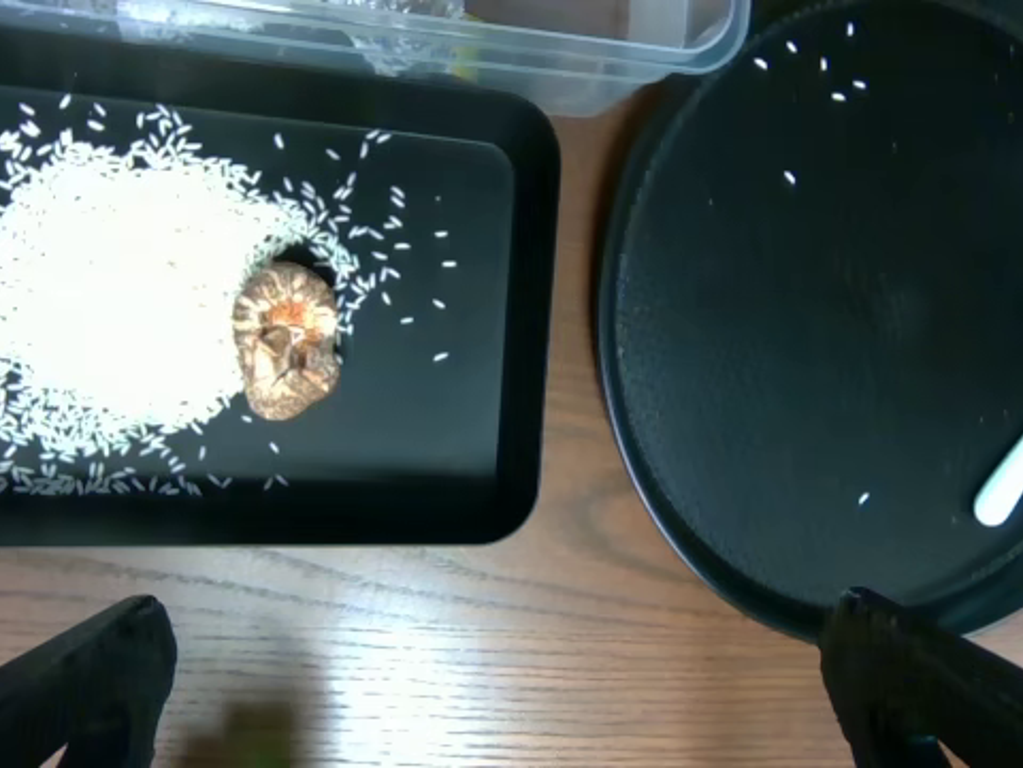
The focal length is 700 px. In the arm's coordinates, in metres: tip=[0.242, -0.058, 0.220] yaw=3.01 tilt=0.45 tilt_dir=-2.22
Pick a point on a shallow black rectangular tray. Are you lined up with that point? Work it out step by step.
Shallow black rectangular tray: pixel (412, 457)
Spot straight below the gripper: (383, 422)
Error right in the picture ≈ 0.013 m
Error up in the picture ≈ -0.016 m
Picture right, in the arm's axes = (cos(yaw), sin(yaw)) = (cos(3.01), sin(3.01)) = (-0.991, 0.131)
Picture up, in the arm's axes = (-sin(yaw), cos(yaw)) = (-0.131, -0.991)
Move = error right · picture right + error up · picture up = 0.013 · (-0.991, 0.131) + (-0.016) · (-0.131, -0.991) = (-0.011, 0.018) m
Target = tip + move = (0.242, -0.058) + (-0.011, 0.018) = (0.231, -0.040) m
Distance to move = √((-0.011)² + 0.018²) = 0.021 m
Lined up (within 0.02 m)? 0.021 ≥ 0.02, so no
